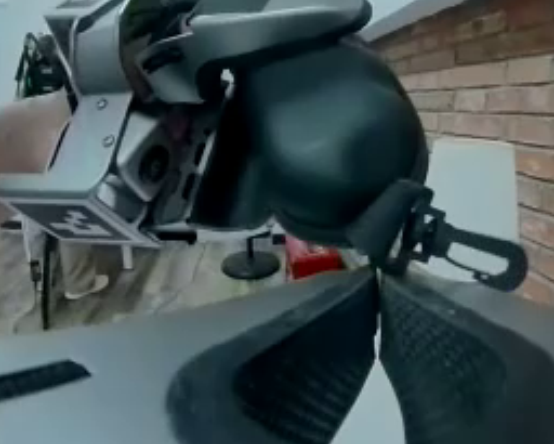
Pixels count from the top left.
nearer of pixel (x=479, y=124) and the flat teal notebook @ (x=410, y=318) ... Flat teal notebook not visible
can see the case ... Yes
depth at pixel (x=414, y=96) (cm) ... 84.5
